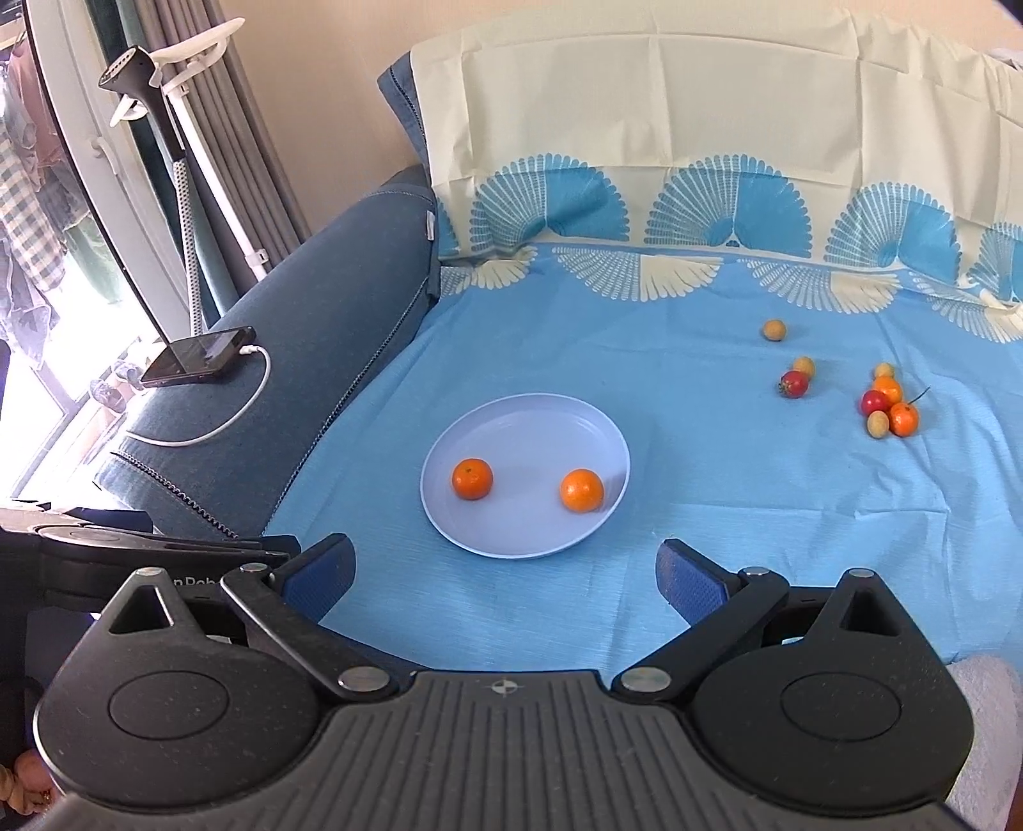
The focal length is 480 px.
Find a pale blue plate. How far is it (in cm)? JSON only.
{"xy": [531, 415], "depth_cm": 50.5}
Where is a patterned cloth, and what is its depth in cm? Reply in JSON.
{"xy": [703, 128], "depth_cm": 55.6}
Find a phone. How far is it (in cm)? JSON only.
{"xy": [199, 355], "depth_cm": 44.3}
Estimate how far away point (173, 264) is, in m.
0.917
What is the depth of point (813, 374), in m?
0.459
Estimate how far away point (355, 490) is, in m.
0.476
